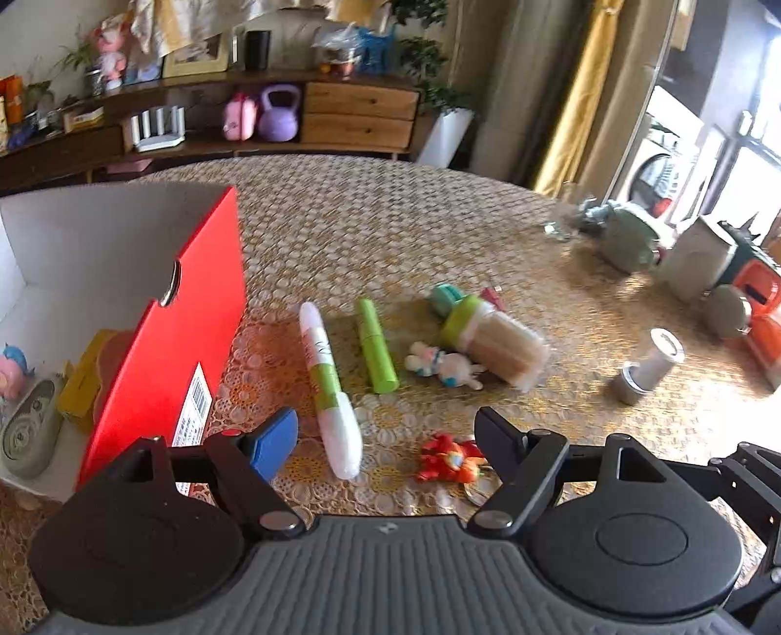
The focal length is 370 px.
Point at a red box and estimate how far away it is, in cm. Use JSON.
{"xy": [88, 256], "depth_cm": 23.7}
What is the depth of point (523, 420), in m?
0.257
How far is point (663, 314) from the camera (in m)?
0.414
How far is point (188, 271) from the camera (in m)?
0.163
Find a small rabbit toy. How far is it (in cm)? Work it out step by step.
Location: (454, 369)
Edge pixels: (407, 356), (475, 376)
Span in pixels = sqrt((475 - 407)^2 + (376 - 356)^2) = 71 px
Physical span: about 5.2 cm
Distance = focal length * physical span / span in pixels = 370 * 5.2 / 71 = 27.1 cm
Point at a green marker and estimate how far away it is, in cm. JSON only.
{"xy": [370, 331], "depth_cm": 27.2}
